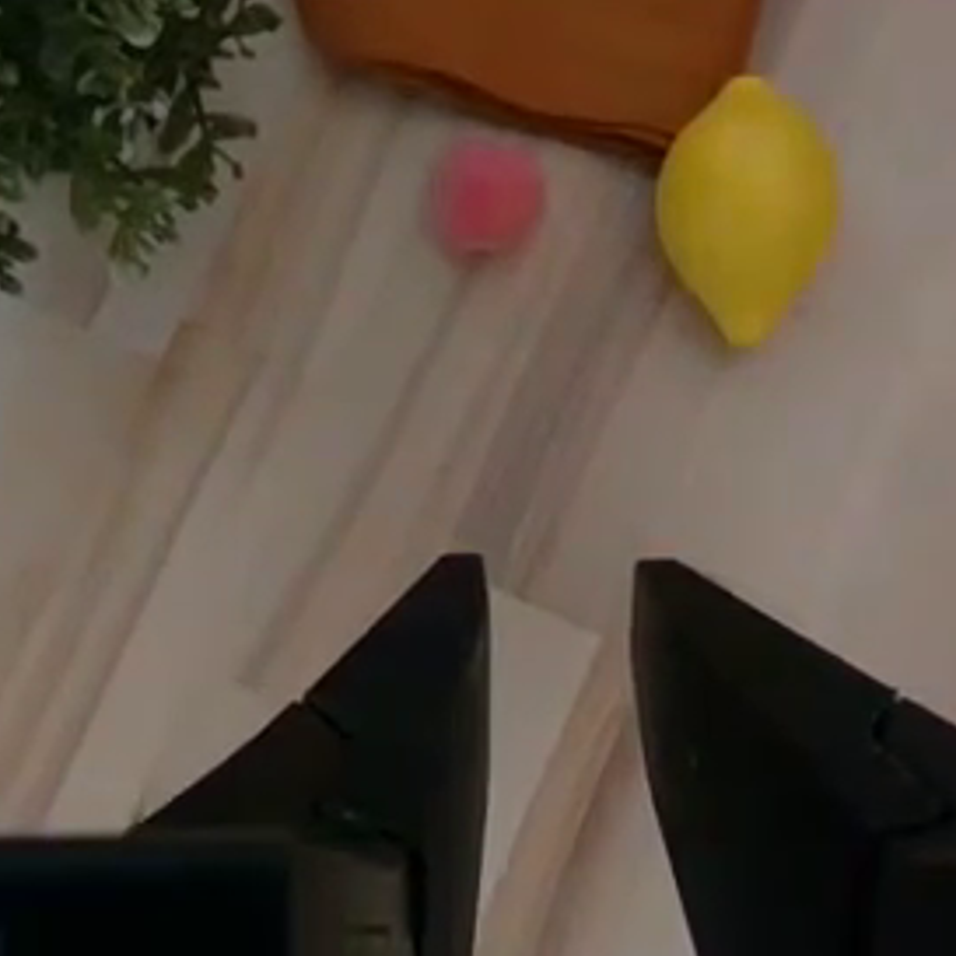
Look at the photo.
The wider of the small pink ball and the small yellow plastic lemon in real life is the small yellow plastic lemon.
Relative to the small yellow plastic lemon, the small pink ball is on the left in the image.
